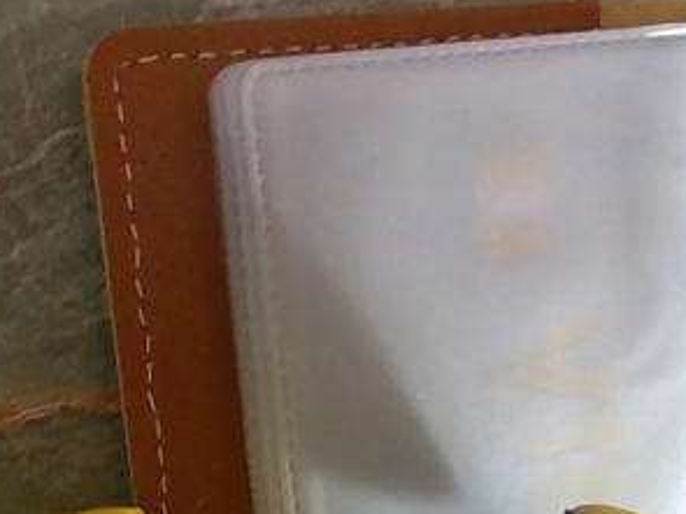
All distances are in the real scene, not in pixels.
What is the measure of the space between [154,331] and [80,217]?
0.014 meters

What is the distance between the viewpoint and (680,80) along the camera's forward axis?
0.101 m

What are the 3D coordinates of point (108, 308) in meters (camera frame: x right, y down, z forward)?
(-0.025, 0.005, 0.098)

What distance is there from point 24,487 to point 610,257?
0.222ft

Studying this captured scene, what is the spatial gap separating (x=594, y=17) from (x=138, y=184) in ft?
0.185

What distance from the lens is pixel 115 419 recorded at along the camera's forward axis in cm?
9.9

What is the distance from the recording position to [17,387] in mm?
96

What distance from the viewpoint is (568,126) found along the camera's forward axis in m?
0.097

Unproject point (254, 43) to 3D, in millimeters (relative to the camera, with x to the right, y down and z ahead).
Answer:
(-9, -22, 95)

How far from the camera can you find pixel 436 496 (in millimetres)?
97

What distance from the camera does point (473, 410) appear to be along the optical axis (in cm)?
9.7

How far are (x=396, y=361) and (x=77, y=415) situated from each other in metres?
0.035

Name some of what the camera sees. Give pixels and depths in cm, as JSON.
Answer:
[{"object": "reddish-brown stitched leather card holder", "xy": [168, 357], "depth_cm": 9.7}]

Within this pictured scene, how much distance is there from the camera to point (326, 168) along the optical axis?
0.090 metres

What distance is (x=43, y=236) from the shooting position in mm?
95
